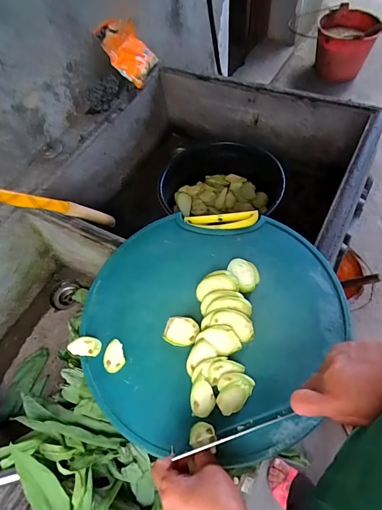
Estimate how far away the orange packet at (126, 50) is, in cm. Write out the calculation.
Edges: (100, 24), (143, 86)
Real size: about 17.1 cm
Size in the image = sqrt((143 - 100)^2 + (86 - 24)^2) = 75 px
Focal length: about 360 px
Depth = focal length * real size / size in the image = 360 * 17.1 / 75 = 82.1 cm
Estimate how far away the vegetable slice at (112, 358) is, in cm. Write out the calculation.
Edges: (113, 339), (113, 373)
Real size: about 4.5 cm
Size in the image = 373 - 339 = 34 px
Depth = focal length * real size / size in the image = 360 * 4.5 / 34 = 47.6 cm
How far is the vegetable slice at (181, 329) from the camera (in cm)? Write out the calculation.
Edges: (163, 331), (199, 331)
Real size: about 4.7 cm
Size in the image = 199 - 163 = 36 px
Depth = focal length * real size / size in the image = 360 * 4.7 / 36 = 47.0 cm
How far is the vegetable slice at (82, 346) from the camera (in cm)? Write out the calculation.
Edges: (67, 346), (101, 347)
Real size: about 4.6 cm
Size in the image = sqrt((101 - 67)^2 + (347 - 346)^2) = 34 px
Depth = focal length * real size / size in the image = 360 * 4.6 / 34 = 48.7 cm
